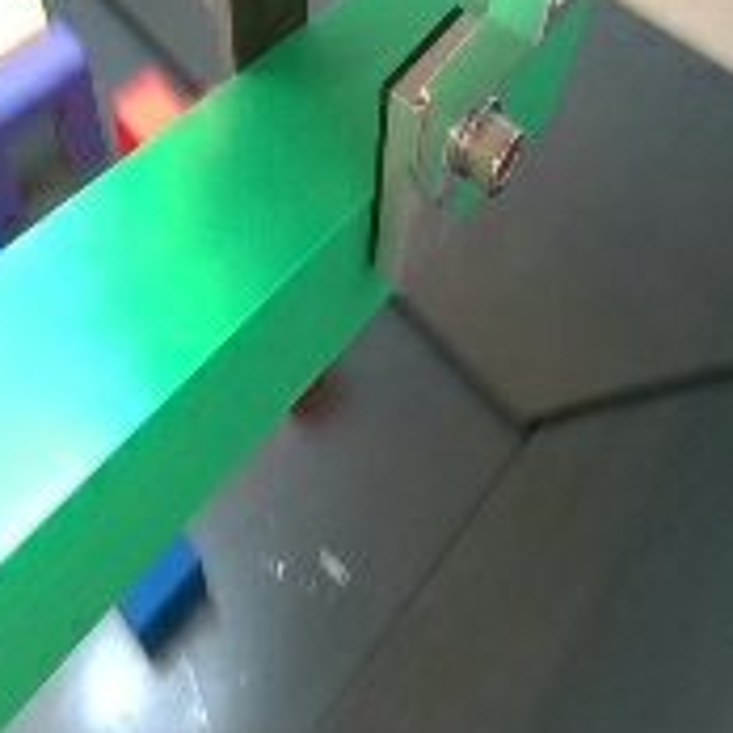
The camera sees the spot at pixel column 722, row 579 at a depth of 27.6 cm.
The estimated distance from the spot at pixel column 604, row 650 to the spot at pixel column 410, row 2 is 20.7 cm.
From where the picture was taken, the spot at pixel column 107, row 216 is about 11.8 cm away.
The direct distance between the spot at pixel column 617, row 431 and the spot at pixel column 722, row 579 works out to 9.1 cm.
